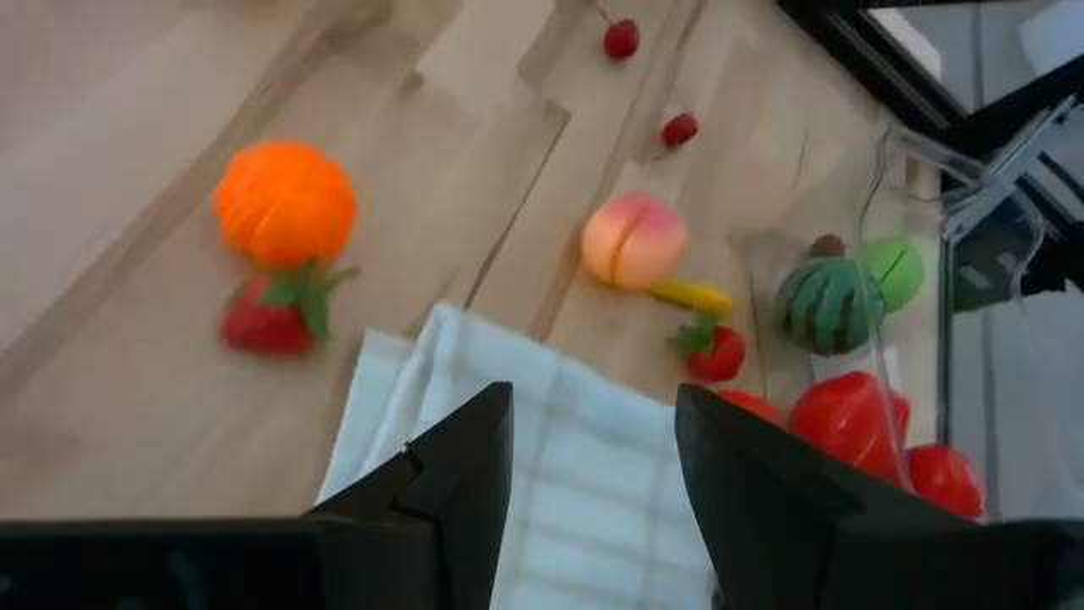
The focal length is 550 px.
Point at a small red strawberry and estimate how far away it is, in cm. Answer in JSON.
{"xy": [276, 314], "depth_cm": 20.2}
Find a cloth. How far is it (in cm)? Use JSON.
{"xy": [603, 549], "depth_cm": 23.3}
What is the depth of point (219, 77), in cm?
24.4
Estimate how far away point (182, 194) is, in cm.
22.3
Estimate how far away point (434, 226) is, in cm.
27.3
